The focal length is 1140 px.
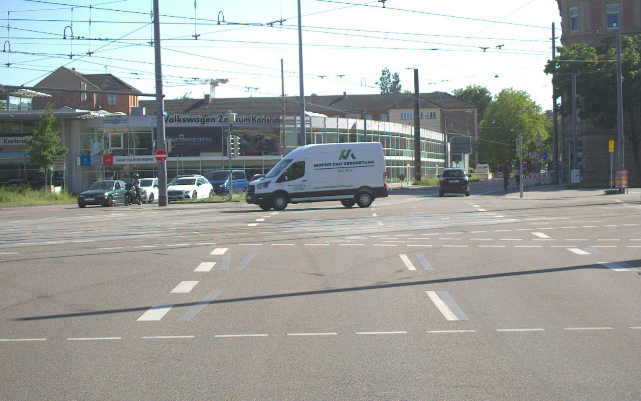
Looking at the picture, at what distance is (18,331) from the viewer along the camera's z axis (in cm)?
1145

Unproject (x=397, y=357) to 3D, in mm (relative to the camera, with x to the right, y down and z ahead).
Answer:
(677, 1369, 9834)

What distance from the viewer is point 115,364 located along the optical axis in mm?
9477

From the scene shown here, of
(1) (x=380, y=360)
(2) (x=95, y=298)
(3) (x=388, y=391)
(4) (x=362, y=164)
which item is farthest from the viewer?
(4) (x=362, y=164)

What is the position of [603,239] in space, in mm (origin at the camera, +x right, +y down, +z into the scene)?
(6167, 931, 24735)

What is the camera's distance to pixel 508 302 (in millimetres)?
14114

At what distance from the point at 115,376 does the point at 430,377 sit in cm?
244

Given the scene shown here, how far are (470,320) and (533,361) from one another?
2421mm

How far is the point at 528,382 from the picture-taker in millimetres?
8580

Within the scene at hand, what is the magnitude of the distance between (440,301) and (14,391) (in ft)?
22.7

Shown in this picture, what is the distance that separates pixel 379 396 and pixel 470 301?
6.26 meters

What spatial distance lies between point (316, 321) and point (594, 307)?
3.57m

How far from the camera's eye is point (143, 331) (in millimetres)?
11485

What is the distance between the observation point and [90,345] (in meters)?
10.6

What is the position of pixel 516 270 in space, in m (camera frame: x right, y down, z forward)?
(3.18, 1.17, 18.31)

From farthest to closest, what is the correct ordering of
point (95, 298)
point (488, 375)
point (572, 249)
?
1. point (572, 249)
2. point (95, 298)
3. point (488, 375)

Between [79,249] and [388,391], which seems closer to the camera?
[388,391]

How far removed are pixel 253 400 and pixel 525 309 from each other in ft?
20.2

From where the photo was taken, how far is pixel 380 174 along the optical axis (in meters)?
48.1

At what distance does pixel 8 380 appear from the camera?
8711 mm

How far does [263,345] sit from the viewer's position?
415 inches

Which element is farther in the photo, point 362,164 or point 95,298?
point 362,164
